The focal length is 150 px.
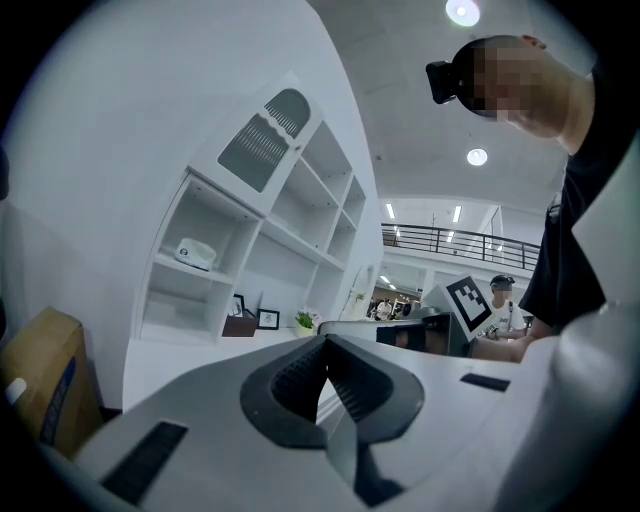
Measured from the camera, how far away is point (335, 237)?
3.818 ft

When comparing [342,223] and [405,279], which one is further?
[405,279]

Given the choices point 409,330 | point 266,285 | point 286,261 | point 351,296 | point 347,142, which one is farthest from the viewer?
point 351,296

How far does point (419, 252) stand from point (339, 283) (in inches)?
151.36

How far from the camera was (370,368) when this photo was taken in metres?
0.063

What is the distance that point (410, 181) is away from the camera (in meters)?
4.491

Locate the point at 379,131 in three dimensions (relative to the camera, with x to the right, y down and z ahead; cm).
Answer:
(172.8, -380.2, 360.0)

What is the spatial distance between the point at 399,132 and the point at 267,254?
517.0cm

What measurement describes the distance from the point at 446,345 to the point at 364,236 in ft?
5.918

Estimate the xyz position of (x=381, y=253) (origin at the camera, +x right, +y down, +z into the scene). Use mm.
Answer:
(1078, -72, 2629)

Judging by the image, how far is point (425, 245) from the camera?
4.229m

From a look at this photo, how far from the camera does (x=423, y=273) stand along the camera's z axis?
4.044 meters

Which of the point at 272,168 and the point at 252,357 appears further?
the point at 272,168

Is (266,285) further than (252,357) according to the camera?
Yes

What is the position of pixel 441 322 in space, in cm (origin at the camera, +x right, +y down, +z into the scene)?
(11.4, 6.3, 11.6)

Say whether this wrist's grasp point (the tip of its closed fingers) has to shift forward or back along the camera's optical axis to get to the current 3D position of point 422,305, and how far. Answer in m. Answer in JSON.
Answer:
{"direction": "forward", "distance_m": 0.052}

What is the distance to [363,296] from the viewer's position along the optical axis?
1998 millimetres

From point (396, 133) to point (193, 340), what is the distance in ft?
18.633

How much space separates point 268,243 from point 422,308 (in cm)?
81.5

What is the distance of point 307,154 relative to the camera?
0.892 meters

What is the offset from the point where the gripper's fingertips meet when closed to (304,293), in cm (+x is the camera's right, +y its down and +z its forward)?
(-14.3, 22.5, 102.9)

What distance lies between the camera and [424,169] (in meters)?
3.937

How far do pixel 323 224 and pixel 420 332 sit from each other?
827 mm

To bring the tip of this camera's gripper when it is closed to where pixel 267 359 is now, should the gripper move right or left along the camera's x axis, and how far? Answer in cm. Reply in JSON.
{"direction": "left", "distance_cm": 3.7}

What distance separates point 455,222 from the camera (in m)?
4.319

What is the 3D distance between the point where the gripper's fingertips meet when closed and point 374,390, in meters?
0.056

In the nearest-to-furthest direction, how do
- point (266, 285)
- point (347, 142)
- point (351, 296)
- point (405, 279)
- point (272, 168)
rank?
point (272, 168) < point (266, 285) < point (347, 142) < point (351, 296) < point (405, 279)
